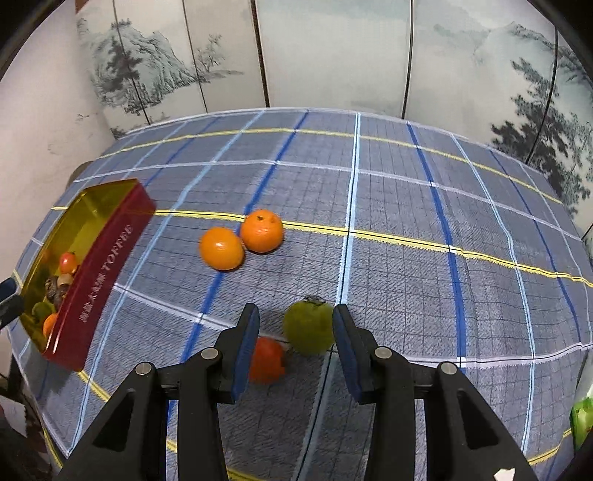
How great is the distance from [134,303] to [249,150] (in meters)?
0.265

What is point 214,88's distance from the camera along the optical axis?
0.815 m

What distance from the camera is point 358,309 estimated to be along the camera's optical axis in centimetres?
16.3

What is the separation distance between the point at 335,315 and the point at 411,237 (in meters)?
0.136

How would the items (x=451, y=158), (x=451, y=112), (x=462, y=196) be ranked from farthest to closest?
1. (x=451, y=112)
2. (x=451, y=158)
3. (x=462, y=196)

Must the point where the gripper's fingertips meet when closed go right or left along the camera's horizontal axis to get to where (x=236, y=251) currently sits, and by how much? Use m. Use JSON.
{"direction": "left", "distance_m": 0.048}

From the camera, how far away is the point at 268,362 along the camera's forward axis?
0.122 meters

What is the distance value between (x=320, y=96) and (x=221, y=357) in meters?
0.831

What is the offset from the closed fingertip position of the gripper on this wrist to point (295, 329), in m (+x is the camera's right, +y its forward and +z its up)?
(-0.001, 0.001, -0.010)

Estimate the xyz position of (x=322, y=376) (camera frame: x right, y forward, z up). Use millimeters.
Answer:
(19, 135, -84)

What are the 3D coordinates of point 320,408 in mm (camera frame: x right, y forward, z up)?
(17, 122, -102)

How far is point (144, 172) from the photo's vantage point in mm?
326

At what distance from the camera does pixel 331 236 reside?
0.675ft

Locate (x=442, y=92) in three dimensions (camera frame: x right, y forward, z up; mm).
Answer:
(467, 473, 505)

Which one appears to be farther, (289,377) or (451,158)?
(451,158)

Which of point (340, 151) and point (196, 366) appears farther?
point (340, 151)

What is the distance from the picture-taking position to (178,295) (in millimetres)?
179

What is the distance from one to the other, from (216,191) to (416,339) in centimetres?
26.1

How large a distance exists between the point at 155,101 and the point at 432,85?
4.585ft

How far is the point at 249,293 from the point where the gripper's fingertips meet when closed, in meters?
0.061

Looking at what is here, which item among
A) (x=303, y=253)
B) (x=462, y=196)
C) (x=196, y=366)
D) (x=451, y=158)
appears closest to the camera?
(x=196, y=366)

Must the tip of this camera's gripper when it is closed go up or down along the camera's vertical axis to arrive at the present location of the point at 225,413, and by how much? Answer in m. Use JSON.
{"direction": "down", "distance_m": 0.074}

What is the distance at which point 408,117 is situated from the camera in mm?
610

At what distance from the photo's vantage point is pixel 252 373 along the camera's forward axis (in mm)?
121

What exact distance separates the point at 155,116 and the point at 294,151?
1.331 m

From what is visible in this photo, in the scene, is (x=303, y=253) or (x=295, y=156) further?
(x=295, y=156)

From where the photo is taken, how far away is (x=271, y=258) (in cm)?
19.6
